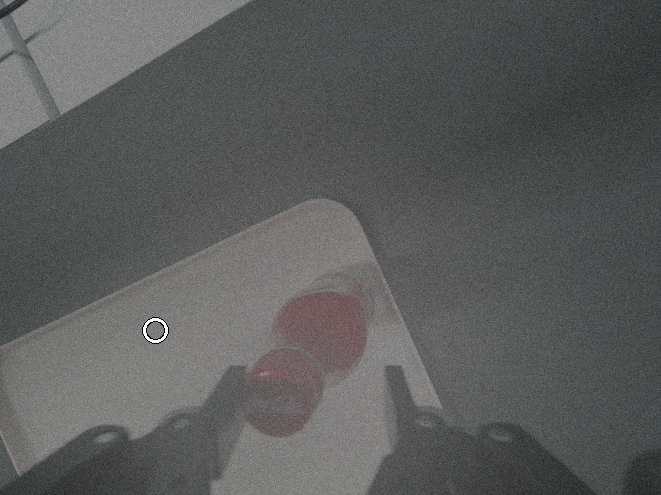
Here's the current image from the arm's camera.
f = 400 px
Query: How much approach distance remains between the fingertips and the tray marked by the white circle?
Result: About 0.177m
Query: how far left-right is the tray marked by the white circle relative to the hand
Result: 0.144m to the left
